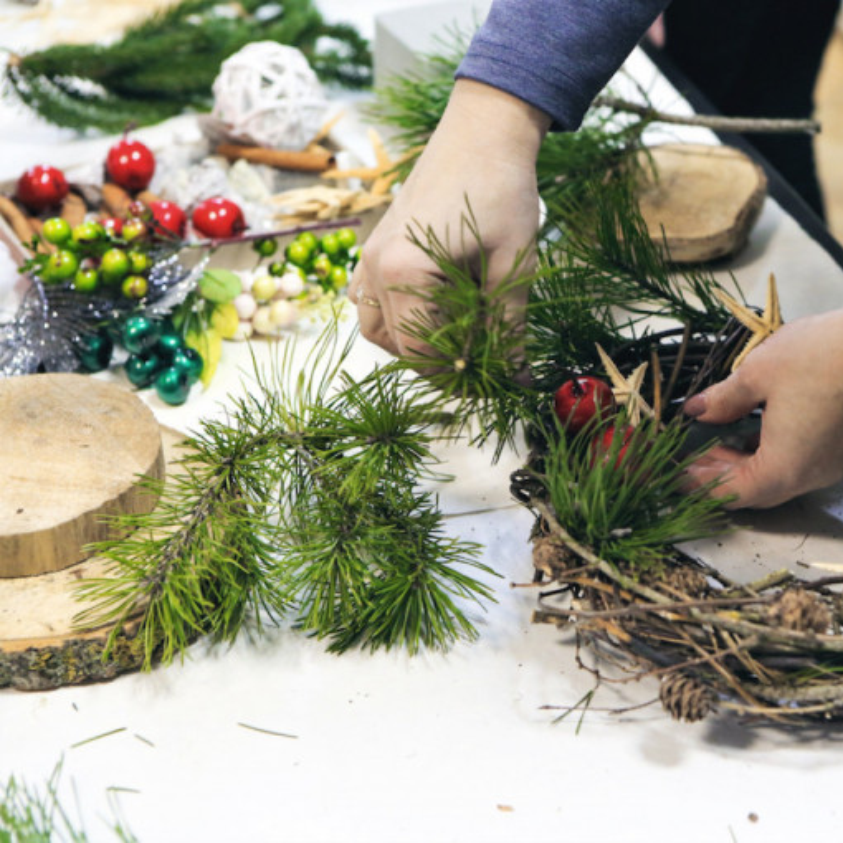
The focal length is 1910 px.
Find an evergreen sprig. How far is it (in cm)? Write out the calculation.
Pixel: (295, 523)
Edge pixels: (83, 585), (437, 476)
Size in the image = √((437 - 83)² + (585 - 476)²) = 370 px
Actual size ≈ 22.1 cm
Depth = focal length · actual size / size in the image = 1910 · 22.1 / 370 = 114.1 cm
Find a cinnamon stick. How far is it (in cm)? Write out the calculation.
Pixel: (280, 157)
Edge pixels: (215, 151), (333, 162)
Size in the image = √((333 - 215)² + (162 - 151)²) = 119 px
Actual size ≈ 9.7 cm
Depth = focal length · actual size / size in the image = 1910 · 9.7 / 119 = 155.7 cm
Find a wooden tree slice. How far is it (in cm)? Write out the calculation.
Pixel: (701, 200)
Edge pixels: (642, 214), (767, 184)
Size in the image = √((767 - 642)² + (214 - 184)²) = 129 px
Actual size ≈ 10.4 cm
Depth = focal length · actual size / size in the image = 1910 · 10.4 / 129 = 154.0 cm
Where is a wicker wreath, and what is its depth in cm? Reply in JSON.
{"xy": [784, 609], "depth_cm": 104.5}
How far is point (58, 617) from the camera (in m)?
1.113
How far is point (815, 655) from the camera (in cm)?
105.0
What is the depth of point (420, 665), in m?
1.137
